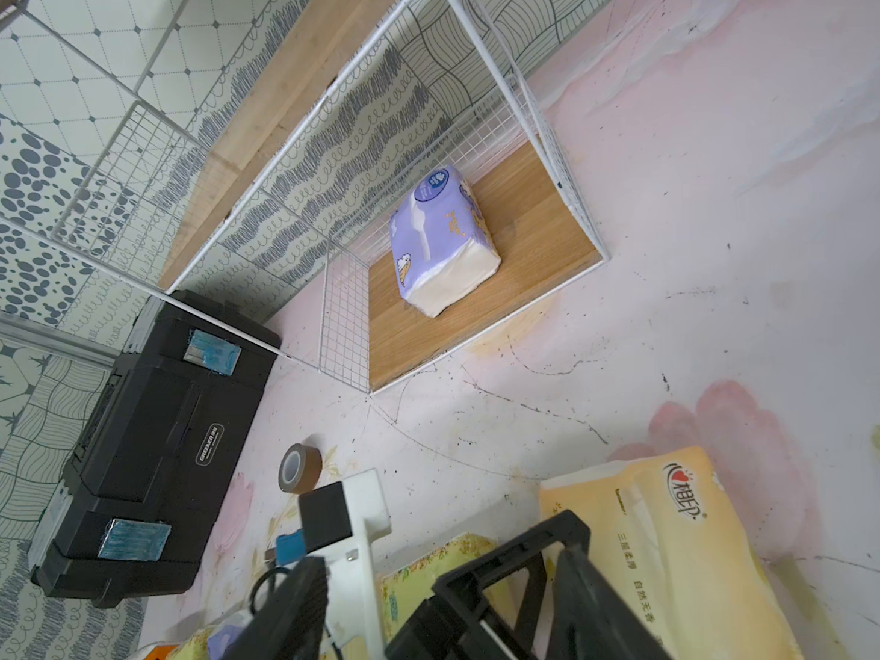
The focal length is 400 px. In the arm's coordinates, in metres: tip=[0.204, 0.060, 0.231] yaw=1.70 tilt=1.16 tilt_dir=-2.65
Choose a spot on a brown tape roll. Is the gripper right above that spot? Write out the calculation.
Brown tape roll: pixel (299, 470)
Where the gripper would land: (652, 601)
Offset right in the image ≈ -0.376 m
Offset up in the image ≈ 0.136 m
Image right, in the arm's axes = (cos(yaw), sin(yaw)) = (cos(1.70), sin(1.70)) = (-0.129, 0.992)
Image up, in the arm's axes = (-sin(yaw), cos(yaw)) = (-0.992, -0.129)
Move = offset right × image right + offset up × image up = -0.376 × (-0.129, 0.992) + 0.136 × (-0.992, -0.129) = (-0.086, -0.391) m
Target = tip + move = (0.204, 0.060) + (-0.086, -0.391) = (0.118, -0.331) m
Distance to move = √((-0.086)² + (-0.391)²) = 0.400 m
Lined up (within 0.02 m)? 0.400 ≥ 0.02, so no
